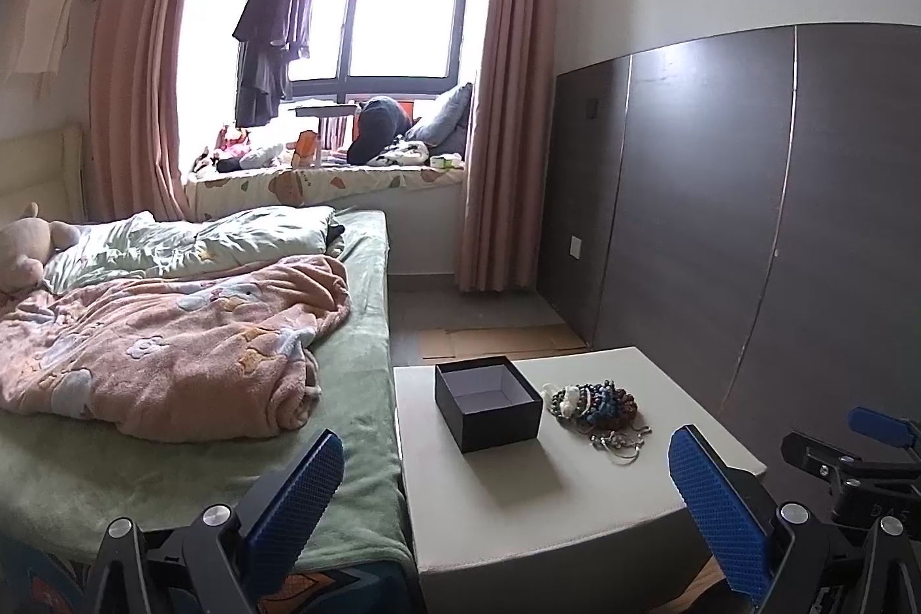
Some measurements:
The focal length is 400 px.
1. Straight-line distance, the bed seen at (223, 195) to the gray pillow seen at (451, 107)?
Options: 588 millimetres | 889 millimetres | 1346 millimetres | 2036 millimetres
1346 millimetres
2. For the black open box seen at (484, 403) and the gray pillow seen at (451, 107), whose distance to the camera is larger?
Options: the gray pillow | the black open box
the gray pillow
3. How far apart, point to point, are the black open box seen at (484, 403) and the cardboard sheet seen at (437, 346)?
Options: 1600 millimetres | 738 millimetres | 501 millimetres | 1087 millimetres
1087 millimetres
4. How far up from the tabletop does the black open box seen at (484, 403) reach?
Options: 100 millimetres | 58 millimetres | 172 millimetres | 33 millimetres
58 millimetres
